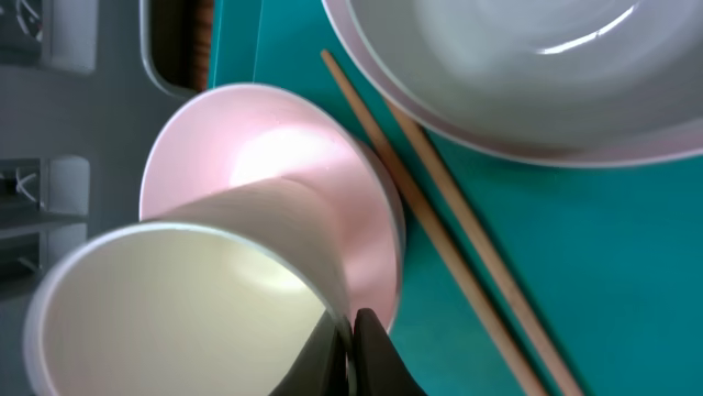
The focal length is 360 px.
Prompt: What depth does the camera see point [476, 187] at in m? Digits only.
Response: 0.145

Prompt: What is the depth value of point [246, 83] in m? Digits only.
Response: 0.179

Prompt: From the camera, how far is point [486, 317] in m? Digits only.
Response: 0.144

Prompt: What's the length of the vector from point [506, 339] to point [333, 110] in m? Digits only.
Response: 0.122

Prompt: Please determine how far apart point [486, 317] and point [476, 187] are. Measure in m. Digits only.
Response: 0.053

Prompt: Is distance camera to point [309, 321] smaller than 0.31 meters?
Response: yes

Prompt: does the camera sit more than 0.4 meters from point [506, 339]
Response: no

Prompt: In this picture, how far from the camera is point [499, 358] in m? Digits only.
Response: 0.150

